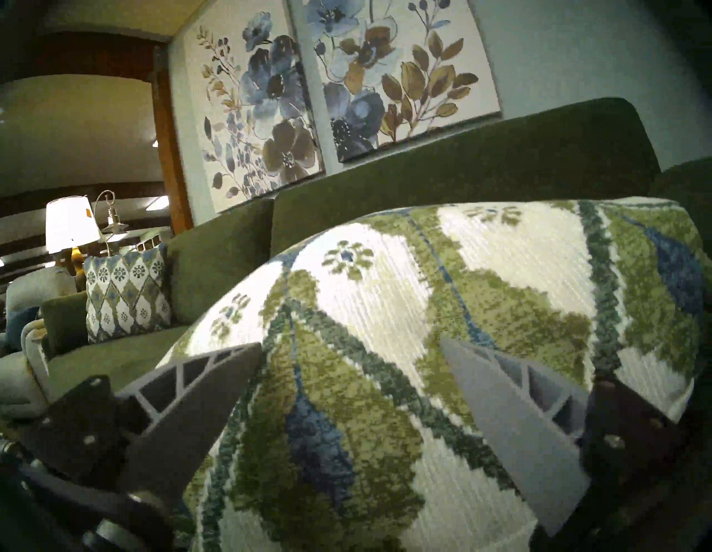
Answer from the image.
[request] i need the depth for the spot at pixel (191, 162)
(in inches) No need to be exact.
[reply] 64 inches.
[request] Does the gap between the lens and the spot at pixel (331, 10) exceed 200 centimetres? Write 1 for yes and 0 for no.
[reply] 0
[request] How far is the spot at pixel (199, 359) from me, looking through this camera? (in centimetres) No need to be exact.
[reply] 9 centimetres.
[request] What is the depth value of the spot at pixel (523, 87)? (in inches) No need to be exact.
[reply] 28 inches.
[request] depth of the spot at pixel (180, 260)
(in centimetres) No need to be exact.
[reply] 111 centimetres.
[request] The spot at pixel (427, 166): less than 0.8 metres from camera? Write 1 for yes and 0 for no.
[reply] 1
